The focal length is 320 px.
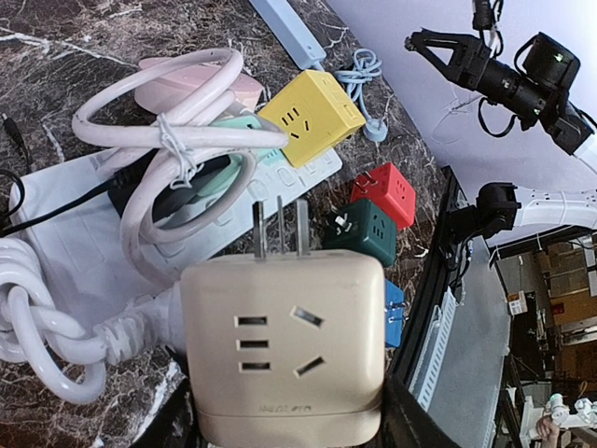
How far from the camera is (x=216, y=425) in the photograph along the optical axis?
0.074 meters

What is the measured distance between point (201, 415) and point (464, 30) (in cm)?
76.5

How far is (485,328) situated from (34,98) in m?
0.859

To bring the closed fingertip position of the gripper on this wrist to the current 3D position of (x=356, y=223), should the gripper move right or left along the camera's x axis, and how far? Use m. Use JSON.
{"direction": "right", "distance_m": 0.062}

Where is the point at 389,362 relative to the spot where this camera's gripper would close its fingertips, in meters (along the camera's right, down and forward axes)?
(0.119, 0.114, 0.264)

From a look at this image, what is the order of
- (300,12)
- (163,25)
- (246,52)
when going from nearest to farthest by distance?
1. (163,25)
2. (246,52)
3. (300,12)

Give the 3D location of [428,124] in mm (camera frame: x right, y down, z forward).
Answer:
(337, -245, 705)

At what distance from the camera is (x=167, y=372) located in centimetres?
19.6

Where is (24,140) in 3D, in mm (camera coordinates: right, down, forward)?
(-188, -60, 167)

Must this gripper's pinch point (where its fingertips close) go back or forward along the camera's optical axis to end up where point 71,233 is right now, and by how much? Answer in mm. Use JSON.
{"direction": "forward", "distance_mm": 70}

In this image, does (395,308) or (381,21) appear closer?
(395,308)

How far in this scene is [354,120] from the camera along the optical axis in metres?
0.266

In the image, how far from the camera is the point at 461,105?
0.637 m

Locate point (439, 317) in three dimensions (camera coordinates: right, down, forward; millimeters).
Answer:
(242, 150, 466)

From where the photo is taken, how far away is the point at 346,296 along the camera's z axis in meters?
0.075

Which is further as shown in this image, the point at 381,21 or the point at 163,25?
the point at 381,21

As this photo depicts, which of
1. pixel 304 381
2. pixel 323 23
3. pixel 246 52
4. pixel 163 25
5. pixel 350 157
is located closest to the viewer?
pixel 304 381

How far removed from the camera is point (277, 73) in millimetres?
374

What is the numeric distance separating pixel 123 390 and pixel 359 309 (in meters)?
0.182

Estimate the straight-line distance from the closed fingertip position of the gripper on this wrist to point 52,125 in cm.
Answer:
23.8

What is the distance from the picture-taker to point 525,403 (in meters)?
0.733

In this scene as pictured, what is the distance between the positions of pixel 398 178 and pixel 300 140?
0.152m

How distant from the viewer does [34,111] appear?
17.5cm

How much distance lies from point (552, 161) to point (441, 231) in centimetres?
38.6

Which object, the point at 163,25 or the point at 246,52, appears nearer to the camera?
the point at 163,25

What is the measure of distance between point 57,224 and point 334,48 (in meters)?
0.519

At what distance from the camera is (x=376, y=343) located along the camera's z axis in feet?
0.249
